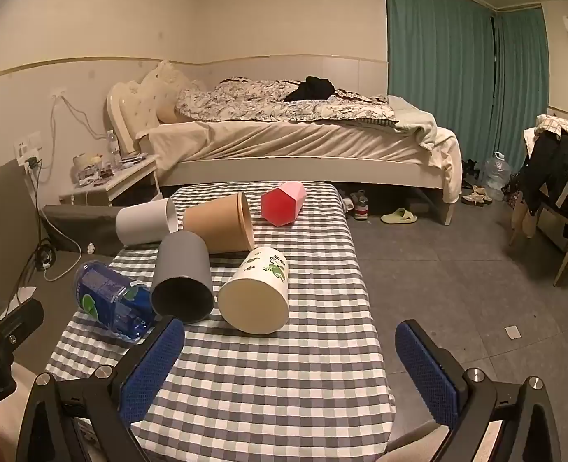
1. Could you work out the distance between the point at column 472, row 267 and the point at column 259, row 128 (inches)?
53.2 inches
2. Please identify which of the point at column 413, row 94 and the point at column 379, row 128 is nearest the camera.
The point at column 379, row 128
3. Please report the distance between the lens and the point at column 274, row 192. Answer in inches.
16.1 inches
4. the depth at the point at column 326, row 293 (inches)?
11.6 inches
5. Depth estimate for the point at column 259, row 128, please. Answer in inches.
49.5 inches
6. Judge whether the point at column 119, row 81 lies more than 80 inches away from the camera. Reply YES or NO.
NO
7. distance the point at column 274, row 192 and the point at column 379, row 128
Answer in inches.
41.4 inches
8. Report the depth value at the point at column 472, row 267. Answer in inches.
42.0 inches
